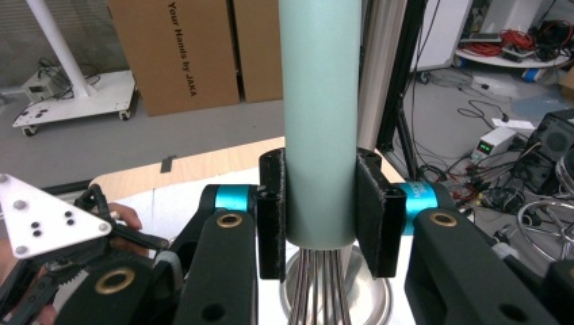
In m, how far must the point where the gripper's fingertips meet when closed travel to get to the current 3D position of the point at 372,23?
0.118

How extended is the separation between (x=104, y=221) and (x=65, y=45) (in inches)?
83.93

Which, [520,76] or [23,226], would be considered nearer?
[23,226]

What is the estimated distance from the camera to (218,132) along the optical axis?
1.761 meters

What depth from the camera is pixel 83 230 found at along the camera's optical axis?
24.5cm

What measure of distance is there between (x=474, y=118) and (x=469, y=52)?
2.459 ft

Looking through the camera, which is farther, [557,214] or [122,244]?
[557,214]

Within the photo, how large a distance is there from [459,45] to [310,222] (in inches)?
107.53

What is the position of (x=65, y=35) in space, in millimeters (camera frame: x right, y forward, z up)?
(-1733, 2285, 995)

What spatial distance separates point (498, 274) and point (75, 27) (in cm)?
298.5

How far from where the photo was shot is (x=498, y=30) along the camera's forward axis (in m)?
2.244

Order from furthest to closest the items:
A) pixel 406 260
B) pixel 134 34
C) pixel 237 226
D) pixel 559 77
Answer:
1. pixel 559 77
2. pixel 134 34
3. pixel 406 260
4. pixel 237 226

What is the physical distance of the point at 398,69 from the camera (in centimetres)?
129.1

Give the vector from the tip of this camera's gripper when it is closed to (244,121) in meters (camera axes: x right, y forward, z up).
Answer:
(-0.274, 1.735, 0.269)

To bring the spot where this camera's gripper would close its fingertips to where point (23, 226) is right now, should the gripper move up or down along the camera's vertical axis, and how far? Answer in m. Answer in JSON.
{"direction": "down", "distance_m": 0.042}

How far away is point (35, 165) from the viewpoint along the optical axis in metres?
1.572

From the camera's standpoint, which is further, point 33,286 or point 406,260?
point 406,260

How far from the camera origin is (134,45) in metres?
1.625

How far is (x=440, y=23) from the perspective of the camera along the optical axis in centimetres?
201.5

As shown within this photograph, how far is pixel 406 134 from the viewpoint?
4.459 feet

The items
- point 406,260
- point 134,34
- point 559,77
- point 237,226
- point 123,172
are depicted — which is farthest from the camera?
point 559,77

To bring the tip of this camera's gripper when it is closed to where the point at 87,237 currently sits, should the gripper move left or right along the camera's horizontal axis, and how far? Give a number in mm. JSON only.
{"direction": "left", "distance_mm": 178}

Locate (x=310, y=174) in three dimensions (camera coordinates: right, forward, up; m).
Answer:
(0.008, 0.093, -0.004)

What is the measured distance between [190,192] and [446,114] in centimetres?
181.3

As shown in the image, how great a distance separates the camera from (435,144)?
163.7 centimetres

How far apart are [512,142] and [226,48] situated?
5.537 ft

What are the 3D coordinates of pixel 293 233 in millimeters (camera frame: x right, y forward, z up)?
(2, 99, -24)
